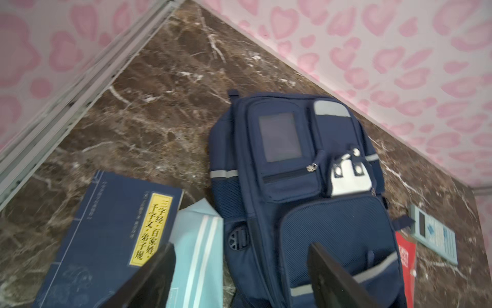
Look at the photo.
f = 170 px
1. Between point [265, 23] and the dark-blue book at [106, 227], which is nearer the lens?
dark-blue book at [106, 227]
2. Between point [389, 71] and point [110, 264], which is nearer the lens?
point [110, 264]
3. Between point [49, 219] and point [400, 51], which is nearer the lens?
point [49, 219]
